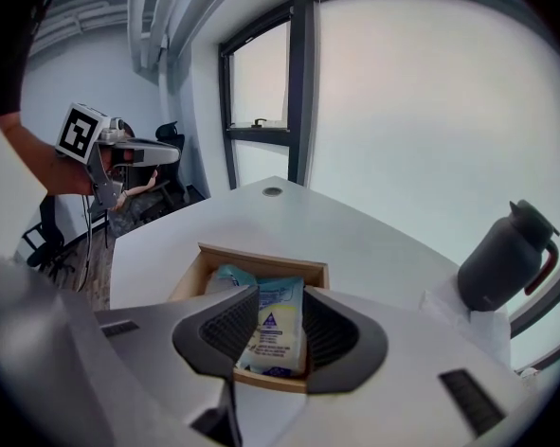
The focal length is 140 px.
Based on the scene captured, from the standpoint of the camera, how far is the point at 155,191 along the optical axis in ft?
3.25

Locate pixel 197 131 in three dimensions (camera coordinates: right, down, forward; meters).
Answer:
(-0.760, -0.846, 1.065)

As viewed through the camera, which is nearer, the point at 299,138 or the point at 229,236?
the point at 229,236

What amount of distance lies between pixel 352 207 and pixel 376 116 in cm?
44.4

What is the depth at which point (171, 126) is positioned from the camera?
1056 mm

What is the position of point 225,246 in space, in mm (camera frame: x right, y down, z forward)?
(-112, 48, 280)

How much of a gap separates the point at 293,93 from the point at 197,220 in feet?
2.47

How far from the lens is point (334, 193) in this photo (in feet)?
2.56

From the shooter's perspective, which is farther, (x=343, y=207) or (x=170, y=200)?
(x=170, y=200)

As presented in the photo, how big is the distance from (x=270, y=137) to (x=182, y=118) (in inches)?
54.45

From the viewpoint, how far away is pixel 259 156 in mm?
1115

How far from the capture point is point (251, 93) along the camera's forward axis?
837 mm

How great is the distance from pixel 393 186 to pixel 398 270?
47.7 centimetres

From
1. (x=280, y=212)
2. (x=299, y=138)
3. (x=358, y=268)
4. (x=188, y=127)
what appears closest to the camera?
(x=358, y=268)

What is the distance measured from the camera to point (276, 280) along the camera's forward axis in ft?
0.52

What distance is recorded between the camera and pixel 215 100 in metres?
1.00

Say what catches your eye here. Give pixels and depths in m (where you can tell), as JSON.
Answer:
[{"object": "dark jug", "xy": [508, 257]}, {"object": "wooden holder", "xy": [262, 259], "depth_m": 0.158}, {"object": "tissue pack", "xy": [273, 323], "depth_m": 0.118}]

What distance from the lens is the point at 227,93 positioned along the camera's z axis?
0.97 meters
